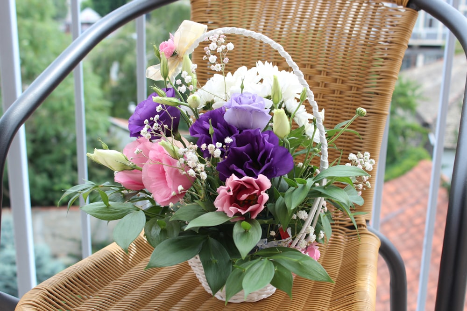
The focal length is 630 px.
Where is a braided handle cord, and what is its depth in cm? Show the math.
Location: (311, 101)
Endpoints: (251, 31), (317, 221)
Apparent span = sqrt((317 - 251)^2 + (221 - 31)^2) = 201 px
Actual span ≈ 23.5 cm
Depth = focal length * actual span / apparent span = 630 * 23.5 / 201 = 73.7 cm
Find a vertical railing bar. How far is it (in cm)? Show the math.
Location: (380, 178)
Endpoints: (374, 229), (388, 113)
Apparent span = sqrt((388 - 374)^2 + (229 - 113)^2) = 117 px
Actual span ≈ 22.5 cm
Depth = focal length * actual span / apparent span = 630 * 22.5 / 117 = 121.2 cm
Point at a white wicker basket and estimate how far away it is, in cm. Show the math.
Location: (222, 292)
Endpoints: (188, 263), (263, 299)
Apparent span = sqrt((263 - 188)^2 + (299 - 263)^2) = 83 px
Actual span ≈ 10.5 cm
Depth = focal length * actual span / apparent span = 630 * 10.5 / 83 = 79.7 cm
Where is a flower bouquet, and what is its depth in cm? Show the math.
Location: (228, 172)
Endpoints: (146, 72), (330, 279)
Apparent span = sqrt((330 - 146)^2 + (279 - 72)^2) = 277 px
Actual span ≈ 32.2 cm
Depth = focal length * actual span / apparent span = 630 * 32.2 / 277 = 73.2 cm
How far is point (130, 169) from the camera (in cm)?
76.9
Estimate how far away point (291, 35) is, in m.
1.01
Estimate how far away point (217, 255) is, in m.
0.71
